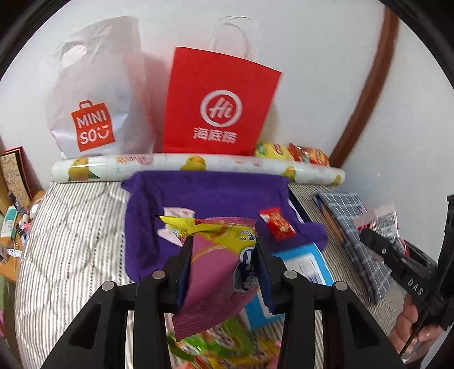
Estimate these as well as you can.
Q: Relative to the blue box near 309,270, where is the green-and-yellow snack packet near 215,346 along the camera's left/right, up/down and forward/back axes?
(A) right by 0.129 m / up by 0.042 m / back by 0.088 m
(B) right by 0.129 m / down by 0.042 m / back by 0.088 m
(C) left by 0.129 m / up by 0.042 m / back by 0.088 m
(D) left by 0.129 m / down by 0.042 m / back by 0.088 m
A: D
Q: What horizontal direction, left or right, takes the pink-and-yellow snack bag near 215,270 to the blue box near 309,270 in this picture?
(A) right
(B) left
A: A
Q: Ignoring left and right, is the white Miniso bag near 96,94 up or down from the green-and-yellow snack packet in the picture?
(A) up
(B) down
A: A
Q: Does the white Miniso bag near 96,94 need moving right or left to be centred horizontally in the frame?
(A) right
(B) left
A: A
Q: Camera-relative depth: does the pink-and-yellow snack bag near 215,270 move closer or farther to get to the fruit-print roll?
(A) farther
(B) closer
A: A
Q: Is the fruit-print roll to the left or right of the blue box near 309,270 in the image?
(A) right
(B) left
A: B
